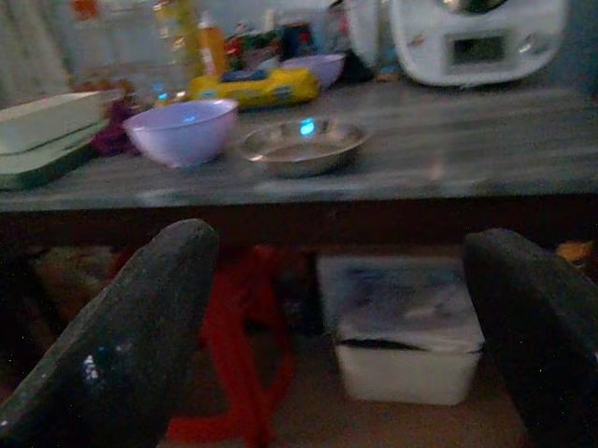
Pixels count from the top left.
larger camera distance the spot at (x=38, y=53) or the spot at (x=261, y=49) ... the spot at (x=38, y=53)
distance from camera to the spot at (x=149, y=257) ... 75 mm
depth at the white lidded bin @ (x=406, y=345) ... 825 mm
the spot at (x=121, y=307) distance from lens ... 61 mm
